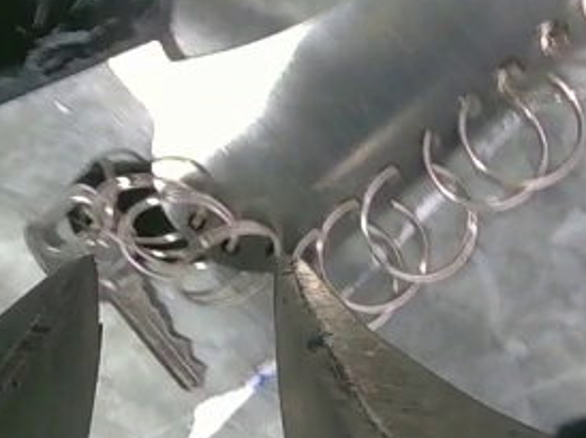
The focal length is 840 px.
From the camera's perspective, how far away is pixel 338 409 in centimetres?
8.4

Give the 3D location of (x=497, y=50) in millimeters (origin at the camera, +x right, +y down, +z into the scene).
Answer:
(38, -32, 162)

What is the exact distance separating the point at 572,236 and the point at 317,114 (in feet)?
0.181

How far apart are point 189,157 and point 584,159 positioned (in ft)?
0.257

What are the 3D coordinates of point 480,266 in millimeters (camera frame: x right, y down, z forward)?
(37, 9, 175)

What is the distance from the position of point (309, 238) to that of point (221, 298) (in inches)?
0.96

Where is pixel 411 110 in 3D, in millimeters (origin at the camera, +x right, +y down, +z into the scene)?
(23, -22, 168)

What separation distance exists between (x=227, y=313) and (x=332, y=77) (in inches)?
2.23

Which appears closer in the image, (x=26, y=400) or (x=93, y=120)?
(x=26, y=400)

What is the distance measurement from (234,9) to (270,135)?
27mm

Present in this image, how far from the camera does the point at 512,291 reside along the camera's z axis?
0.176 meters

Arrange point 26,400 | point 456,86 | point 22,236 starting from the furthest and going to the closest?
point 22,236, point 456,86, point 26,400

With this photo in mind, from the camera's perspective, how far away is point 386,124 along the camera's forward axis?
16.9 centimetres

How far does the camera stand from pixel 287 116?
0.172 m

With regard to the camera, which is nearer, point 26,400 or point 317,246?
point 26,400

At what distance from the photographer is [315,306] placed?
0.389 feet

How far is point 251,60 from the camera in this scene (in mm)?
169

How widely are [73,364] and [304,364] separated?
39 millimetres

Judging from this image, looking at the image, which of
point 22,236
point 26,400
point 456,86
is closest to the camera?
point 26,400

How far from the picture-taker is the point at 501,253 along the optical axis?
0.174m

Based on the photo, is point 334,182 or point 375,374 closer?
point 375,374

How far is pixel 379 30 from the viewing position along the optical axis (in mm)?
164

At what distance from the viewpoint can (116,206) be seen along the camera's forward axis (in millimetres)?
183
